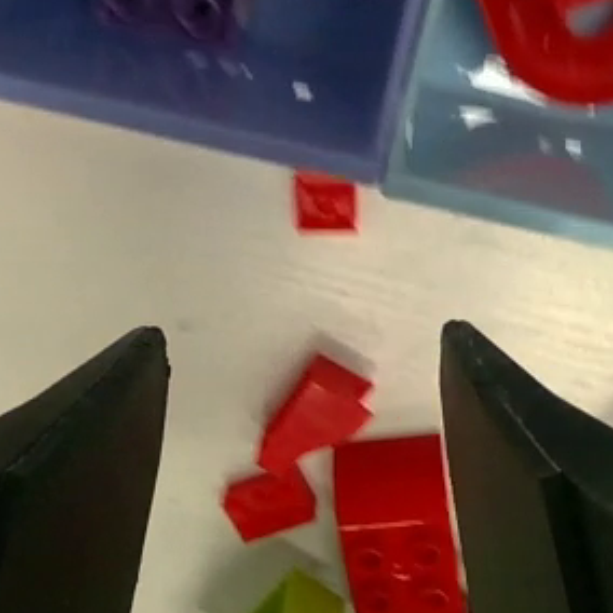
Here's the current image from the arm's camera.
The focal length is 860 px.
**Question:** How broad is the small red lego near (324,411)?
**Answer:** Around 19 millimetres, I'd say.

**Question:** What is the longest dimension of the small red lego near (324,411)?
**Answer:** 33 millimetres end to end.

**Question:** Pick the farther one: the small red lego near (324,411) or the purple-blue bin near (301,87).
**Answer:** Farther: the small red lego

